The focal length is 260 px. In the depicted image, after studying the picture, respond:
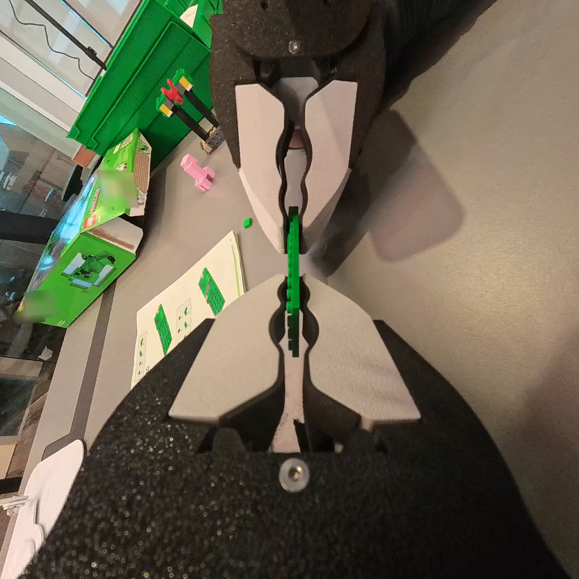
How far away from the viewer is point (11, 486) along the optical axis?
3.249ft

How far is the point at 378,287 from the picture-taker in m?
0.151

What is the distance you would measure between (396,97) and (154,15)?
0.353 metres

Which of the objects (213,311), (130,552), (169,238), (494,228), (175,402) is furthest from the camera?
(169,238)

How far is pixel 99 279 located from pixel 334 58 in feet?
1.480

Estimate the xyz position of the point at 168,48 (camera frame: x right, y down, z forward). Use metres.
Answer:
(-0.168, -0.333, 0.367)

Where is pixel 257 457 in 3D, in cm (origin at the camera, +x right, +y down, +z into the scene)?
(-0.7, 3.5, 5.2)

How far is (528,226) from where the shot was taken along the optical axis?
0.388 ft

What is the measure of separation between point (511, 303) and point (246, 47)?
17.7 cm

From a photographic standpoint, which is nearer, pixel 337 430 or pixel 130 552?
pixel 130 552

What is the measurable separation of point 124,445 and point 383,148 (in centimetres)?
21.6

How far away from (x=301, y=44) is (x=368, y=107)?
0.148ft

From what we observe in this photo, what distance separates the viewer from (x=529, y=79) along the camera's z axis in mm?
143

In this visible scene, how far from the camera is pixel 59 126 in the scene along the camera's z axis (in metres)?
3.267

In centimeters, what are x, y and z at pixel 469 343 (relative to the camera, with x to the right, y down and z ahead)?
(8.1, 2.5, 11.6)

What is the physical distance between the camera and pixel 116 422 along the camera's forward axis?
6.1 centimetres

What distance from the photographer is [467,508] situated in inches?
1.75

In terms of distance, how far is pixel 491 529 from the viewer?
0.042 metres

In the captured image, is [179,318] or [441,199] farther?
[179,318]

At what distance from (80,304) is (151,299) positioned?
0.240 meters

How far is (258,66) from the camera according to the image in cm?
14.4

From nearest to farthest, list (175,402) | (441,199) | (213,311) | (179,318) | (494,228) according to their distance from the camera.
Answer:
(175,402) < (494,228) < (441,199) < (213,311) < (179,318)

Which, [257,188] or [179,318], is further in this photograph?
[179,318]
